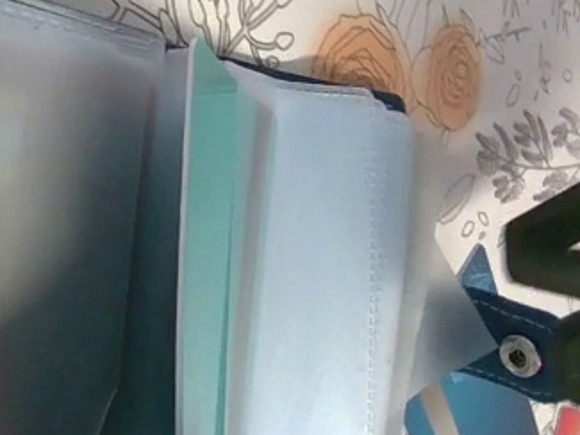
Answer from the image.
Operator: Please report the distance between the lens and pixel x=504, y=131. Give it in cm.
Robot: ~22.4cm
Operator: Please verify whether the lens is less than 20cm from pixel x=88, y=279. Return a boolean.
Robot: true
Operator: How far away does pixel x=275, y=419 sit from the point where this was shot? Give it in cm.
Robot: ~13.9cm
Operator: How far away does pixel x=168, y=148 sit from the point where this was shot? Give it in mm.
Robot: ~120mm
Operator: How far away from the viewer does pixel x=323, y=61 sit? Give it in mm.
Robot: ~157mm
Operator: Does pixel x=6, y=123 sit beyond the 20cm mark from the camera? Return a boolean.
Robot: false
